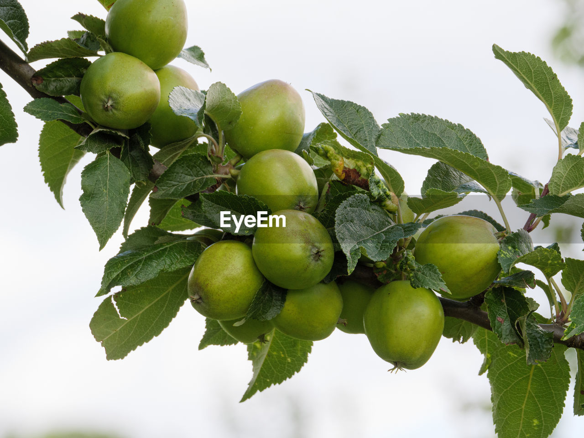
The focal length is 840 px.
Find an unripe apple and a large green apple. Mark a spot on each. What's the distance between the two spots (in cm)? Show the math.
Unripe apple: at (460, 253), depth ≈ 56.5 cm
Large green apple: at (404, 324), depth ≈ 55.2 cm
Difference across the image ≈ 6.0 cm
Depth difference = 56.5 - 55.2 = 1.3 cm
Total distance = sqrt(difference across the image^2 + depth difference^2) = sqrt(6.0^2 + 1.3^2) = 6.1 cm
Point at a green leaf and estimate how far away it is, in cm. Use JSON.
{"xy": [445, 149], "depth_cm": 55.6}
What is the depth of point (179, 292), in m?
0.641
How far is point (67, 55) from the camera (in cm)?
59.0
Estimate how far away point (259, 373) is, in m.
0.680
